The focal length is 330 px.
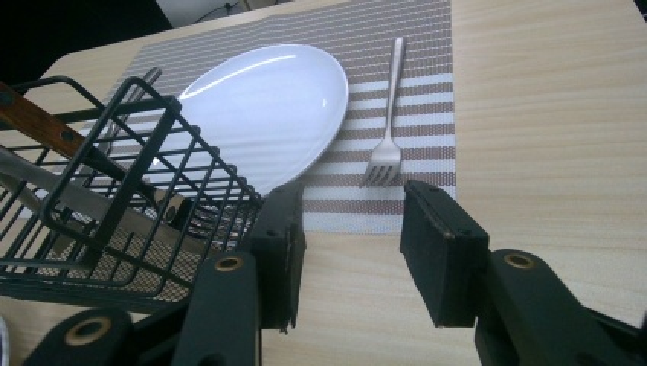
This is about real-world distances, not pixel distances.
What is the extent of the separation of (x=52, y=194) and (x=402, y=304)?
171 mm

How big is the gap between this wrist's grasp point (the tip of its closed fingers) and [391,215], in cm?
12.0

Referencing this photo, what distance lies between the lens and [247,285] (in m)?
0.064

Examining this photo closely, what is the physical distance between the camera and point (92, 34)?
4.379 feet

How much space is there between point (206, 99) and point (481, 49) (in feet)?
0.898

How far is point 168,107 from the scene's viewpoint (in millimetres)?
142

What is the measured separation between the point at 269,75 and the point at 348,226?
0.650ft

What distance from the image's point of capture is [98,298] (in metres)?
0.188

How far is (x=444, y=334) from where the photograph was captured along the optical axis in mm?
177

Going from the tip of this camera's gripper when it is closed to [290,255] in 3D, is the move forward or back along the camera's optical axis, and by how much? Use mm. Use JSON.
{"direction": "back", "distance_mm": 36}

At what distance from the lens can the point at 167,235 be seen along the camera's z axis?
0.188 meters

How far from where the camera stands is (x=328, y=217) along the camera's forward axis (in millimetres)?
240

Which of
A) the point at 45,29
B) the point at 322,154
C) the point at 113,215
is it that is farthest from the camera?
the point at 45,29

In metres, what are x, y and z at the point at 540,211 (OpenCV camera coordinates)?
(0.130, 0.017, 0.197)

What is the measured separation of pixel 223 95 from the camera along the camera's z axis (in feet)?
1.162

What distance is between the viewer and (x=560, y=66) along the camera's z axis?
0.825ft

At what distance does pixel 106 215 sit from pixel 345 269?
0.141 m

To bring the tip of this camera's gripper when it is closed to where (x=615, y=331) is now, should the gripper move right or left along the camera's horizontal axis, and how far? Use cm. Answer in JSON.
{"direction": "right", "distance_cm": 4.3}

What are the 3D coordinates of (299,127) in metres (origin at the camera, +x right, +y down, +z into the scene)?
(-0.021, -0.050, 0.294)

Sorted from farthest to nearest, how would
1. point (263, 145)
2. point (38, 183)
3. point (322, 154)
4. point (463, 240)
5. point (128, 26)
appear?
point (128, 26), point (263, 145), point (322, 154), point (38, 183), point (463, 240)

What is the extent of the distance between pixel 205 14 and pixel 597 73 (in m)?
2.291

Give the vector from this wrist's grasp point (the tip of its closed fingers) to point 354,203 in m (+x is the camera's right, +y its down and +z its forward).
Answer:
(0.014, 0.008, 0.127)

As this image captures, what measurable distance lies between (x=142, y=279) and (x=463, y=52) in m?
0.325

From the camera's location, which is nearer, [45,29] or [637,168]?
[637,168]

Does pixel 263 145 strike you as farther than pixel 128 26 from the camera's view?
No

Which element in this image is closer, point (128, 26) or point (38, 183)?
point (38, 183)

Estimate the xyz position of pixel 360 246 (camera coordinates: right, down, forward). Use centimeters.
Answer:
(2.5, 4.2, 22.0)
